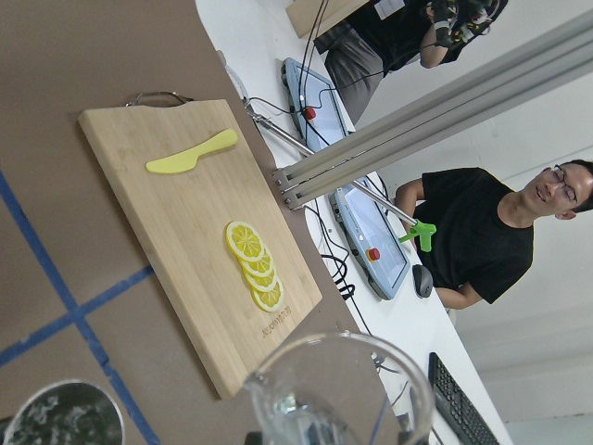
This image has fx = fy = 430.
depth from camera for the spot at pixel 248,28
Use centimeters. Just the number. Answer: 101.9
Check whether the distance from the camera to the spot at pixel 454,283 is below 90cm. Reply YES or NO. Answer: NO
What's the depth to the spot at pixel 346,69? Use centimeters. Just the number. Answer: 147.7
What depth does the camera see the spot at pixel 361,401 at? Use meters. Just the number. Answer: 0.187
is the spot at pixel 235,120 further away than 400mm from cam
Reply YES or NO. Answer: YES
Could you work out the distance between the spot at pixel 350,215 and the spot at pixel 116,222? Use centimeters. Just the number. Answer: 67.2
